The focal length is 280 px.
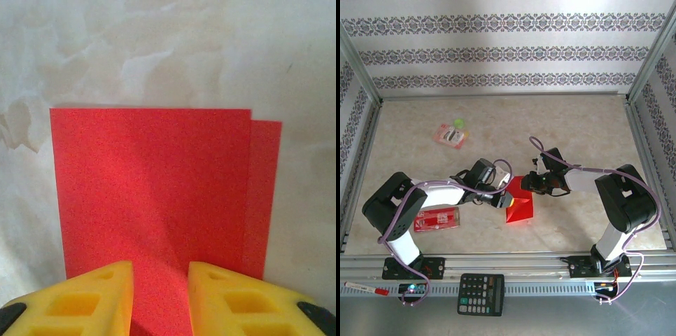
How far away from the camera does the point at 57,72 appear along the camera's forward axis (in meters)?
0.12

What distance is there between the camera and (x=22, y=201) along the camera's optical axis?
0.16 metres

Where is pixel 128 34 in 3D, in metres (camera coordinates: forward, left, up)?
(0.091, 0.013, 0.044)

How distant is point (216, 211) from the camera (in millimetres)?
82

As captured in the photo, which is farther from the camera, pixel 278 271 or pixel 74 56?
pixel 74 56

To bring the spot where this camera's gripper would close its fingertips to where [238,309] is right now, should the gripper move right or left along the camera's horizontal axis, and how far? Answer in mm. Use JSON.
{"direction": "right", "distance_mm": 19}

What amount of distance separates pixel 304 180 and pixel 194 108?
3.5cm

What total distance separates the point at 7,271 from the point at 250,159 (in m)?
0.21

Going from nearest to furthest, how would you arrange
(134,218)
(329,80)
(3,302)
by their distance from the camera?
(329,80), (134,218), (3,302)

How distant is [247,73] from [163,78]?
27 millimetres

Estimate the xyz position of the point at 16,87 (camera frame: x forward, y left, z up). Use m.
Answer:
(0.143, 0.080, 0.043)

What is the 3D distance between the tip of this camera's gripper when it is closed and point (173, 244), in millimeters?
11

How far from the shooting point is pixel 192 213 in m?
0.09

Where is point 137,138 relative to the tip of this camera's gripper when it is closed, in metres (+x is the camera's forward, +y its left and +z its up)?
(0.003, 0.010, 0.047)

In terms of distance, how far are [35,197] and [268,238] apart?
0.419ft

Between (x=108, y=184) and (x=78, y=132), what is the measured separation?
2.6 centimetres

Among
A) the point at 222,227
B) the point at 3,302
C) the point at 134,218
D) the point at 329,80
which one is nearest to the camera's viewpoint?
the point at 329,80

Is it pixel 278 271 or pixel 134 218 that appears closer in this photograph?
pixel 278 271

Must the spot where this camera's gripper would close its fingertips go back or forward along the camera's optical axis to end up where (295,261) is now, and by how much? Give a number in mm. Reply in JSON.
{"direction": "back", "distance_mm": 22}

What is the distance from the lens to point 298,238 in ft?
0.23

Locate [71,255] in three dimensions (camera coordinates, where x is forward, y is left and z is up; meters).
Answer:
(0.140, 0.049, -0.045)

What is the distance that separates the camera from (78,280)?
7.5 cm

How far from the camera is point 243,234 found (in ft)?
0.26

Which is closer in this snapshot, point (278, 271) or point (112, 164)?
point (278, 271)

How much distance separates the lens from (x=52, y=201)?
0.14 metres

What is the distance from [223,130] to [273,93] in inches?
0.62

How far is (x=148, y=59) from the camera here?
0.09m
